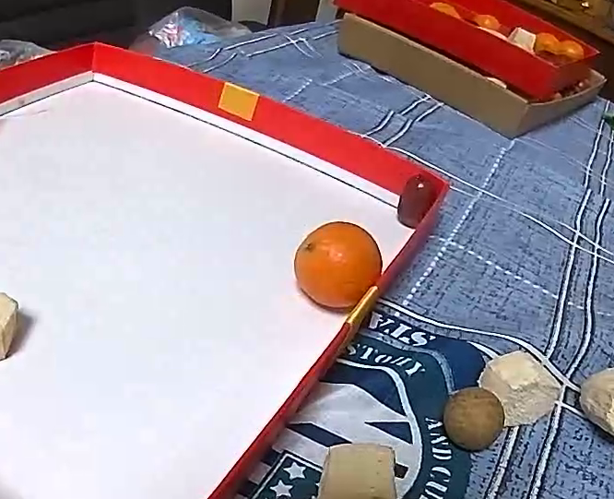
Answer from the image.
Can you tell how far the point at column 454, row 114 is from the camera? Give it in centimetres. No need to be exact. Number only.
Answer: 47
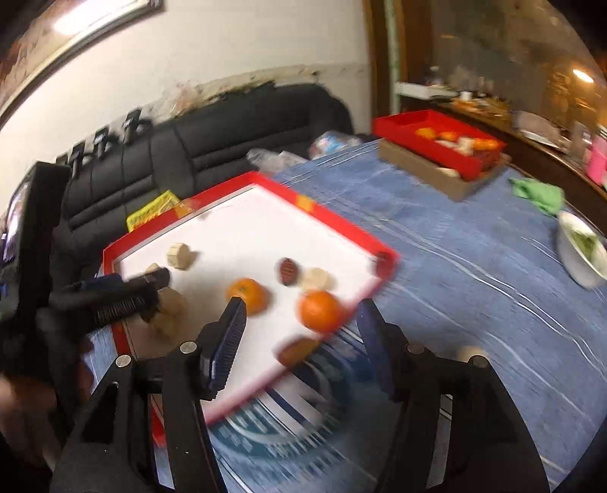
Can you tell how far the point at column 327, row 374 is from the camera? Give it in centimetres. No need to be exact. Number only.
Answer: 16
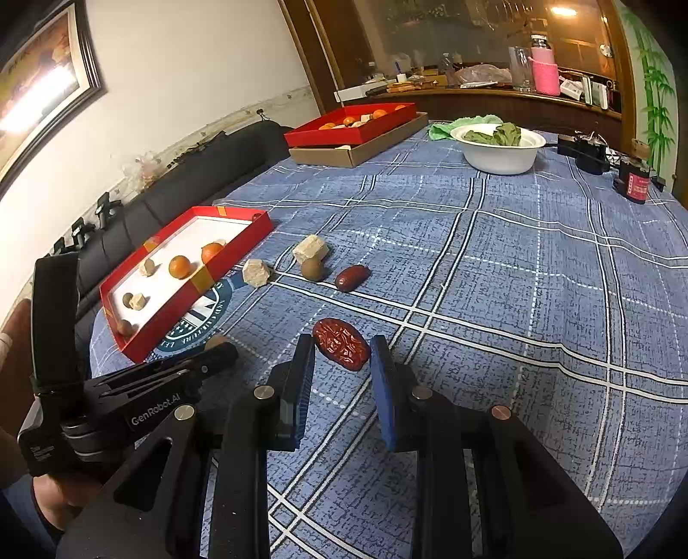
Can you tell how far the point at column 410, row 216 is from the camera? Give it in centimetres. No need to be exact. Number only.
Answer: 27
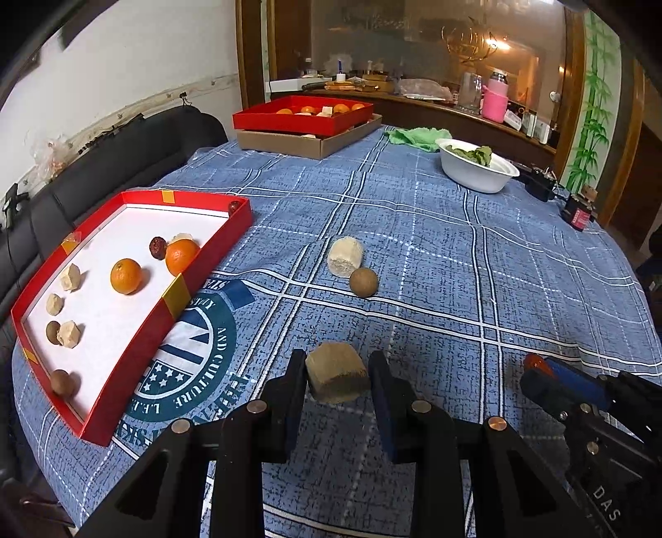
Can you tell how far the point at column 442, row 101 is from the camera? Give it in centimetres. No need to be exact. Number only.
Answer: 60
